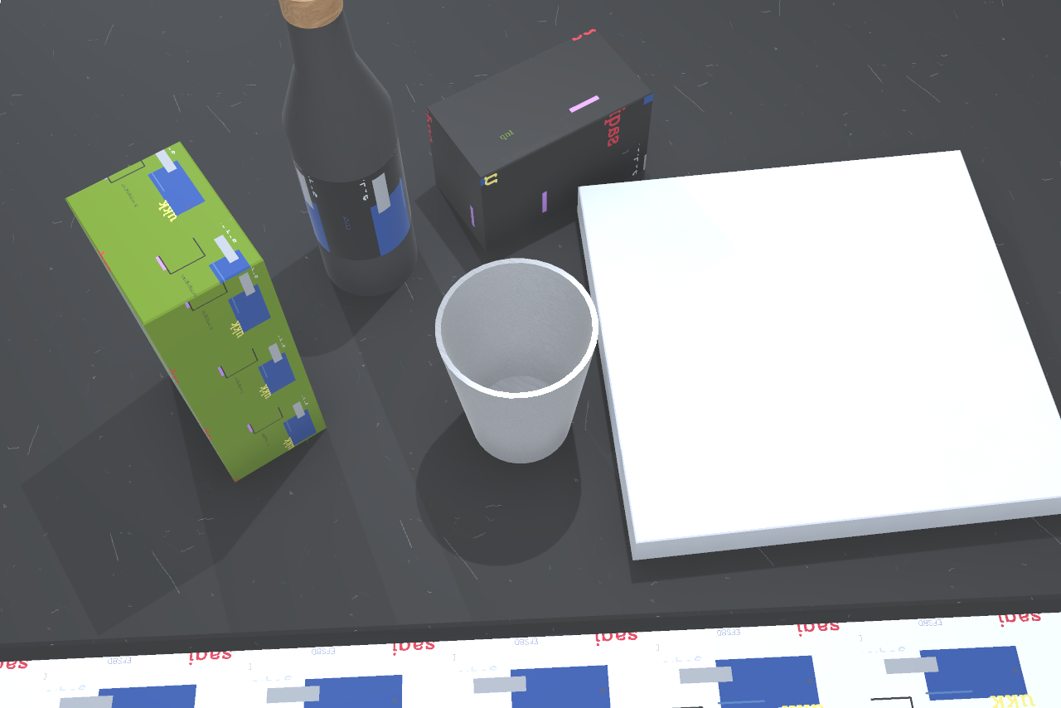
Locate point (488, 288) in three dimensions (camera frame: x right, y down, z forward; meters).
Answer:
(-0.023, -0.035, 0.631)

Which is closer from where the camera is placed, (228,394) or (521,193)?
(228,394)

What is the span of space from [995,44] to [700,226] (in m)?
0.290

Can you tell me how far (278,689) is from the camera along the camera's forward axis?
143.5 centimetres

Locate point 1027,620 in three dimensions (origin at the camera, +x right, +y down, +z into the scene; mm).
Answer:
(625, 335, 1464)

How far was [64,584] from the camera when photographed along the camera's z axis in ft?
2.114

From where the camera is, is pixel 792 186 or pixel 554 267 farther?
pixel 792 186

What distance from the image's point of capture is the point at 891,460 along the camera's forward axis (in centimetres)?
64.4

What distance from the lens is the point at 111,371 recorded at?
71.1cm

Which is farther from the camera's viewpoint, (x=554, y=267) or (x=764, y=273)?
(x=764, y=273)

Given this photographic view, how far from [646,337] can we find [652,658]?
85.9cm

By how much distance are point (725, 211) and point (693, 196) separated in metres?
0.023

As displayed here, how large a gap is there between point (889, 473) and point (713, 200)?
0.673ft

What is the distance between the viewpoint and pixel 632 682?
143.2 centimetres

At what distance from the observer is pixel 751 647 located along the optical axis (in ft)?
4.763

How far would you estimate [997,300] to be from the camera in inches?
27.34

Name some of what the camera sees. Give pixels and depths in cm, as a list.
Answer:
- box (203, 306): 53.6 cm

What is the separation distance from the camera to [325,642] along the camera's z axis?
0.645 m
